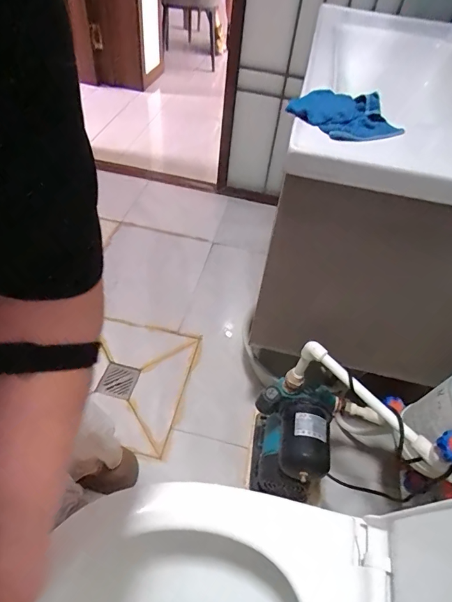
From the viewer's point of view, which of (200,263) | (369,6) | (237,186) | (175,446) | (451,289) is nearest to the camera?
(451,289)

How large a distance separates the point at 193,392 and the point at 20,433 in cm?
88.5

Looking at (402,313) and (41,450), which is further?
(402,313)

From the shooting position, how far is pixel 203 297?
1543 millimetres

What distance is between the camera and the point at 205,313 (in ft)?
4.99

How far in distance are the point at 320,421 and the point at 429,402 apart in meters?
0.21

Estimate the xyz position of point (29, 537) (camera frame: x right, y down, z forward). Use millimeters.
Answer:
(-155, 186, 302)

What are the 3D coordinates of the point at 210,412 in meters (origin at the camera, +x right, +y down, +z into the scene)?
(-0.044, 0.322, 1.119)

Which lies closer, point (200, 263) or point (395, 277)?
point (395, 277)

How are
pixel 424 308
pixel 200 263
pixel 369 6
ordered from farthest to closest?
1. pixel 200 263
2. pixel 369 6
3. pixel 424 308

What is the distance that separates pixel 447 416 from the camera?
26.05 inches

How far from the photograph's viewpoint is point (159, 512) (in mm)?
559

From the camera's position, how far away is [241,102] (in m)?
1.57

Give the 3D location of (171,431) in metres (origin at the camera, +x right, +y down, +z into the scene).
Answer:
(-0.152, 0.363, 1.073)

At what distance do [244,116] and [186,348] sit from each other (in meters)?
1.00

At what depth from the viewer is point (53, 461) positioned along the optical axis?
0.988ft

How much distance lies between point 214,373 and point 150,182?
3.400 feet

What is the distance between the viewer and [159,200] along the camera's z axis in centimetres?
176.5

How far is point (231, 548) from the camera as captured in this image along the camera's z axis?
2.163 ft

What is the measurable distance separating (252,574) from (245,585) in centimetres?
2.5

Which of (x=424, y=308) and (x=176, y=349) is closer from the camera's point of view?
(x=424, y=308)

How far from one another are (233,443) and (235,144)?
1.24m
